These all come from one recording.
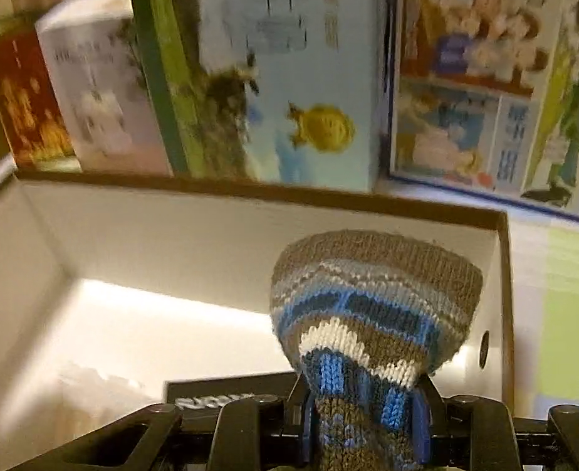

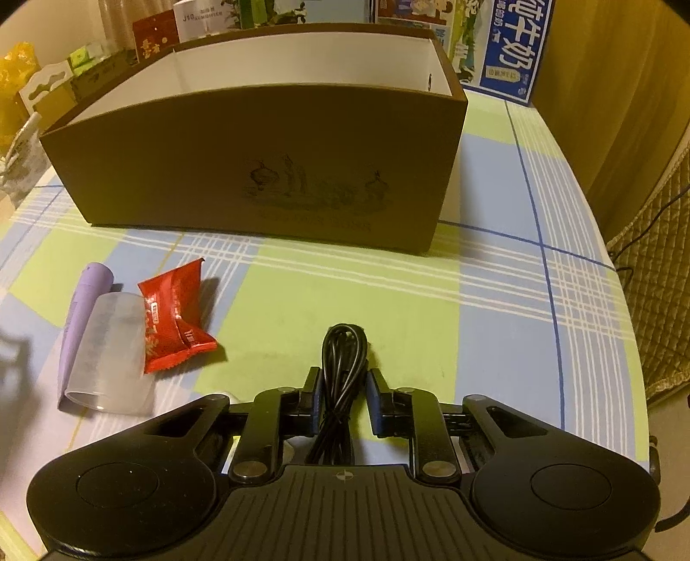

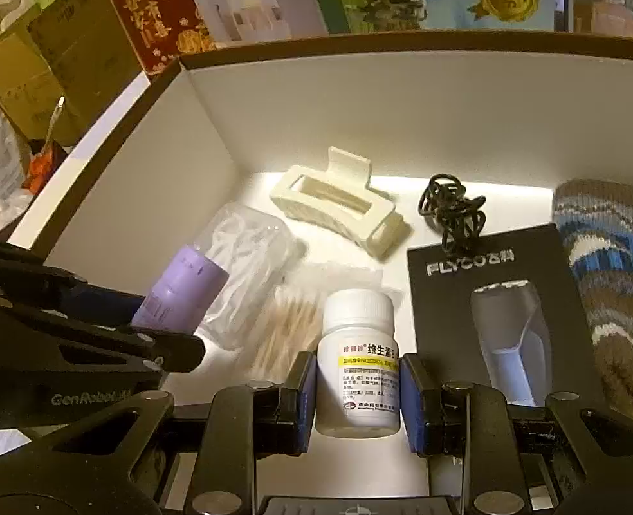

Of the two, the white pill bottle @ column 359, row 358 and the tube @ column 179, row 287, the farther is the tube.
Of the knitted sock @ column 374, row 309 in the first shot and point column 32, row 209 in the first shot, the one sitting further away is point column 32, row 209 in the first shot.
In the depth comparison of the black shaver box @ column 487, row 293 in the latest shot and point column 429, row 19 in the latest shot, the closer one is the black shaver box @ column 487, row 293 in the latest shot.
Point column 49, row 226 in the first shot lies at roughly 34 cm from the camera.
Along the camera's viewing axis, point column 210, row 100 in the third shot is 32 cm out.
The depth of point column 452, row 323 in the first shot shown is 13 cm.
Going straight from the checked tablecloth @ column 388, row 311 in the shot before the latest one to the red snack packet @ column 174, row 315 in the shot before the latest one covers 13 cm.
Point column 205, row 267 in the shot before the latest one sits 22 cm from the camera.
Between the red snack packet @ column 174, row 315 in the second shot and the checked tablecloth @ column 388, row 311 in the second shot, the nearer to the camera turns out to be the red snack packet.
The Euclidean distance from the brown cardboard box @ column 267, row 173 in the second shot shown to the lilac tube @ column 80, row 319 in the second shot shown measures 16 cm.
